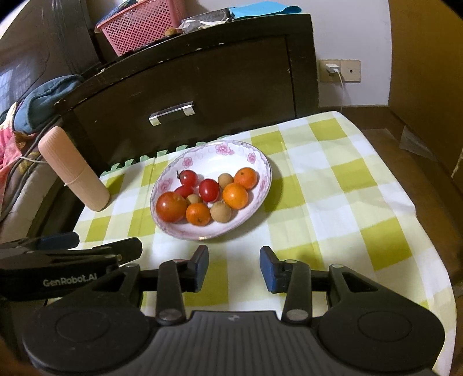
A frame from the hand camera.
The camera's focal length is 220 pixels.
A straight line from the pink basket at column 148, row 26 to the brown fruit at column 220, row 212 would be 53.7 centimetres long.
Measured across, the orange fruit at column 235, row 196 comes to 3.5 centimetres.
The width of the brown fruit at column 220, row 212 is 2.7 centimetres.
The 3D distance between the ribbed peach-coloured roll at column 58, row 150 and the orange fruit at column 235, row 196 comes to 30.0 centimetres.
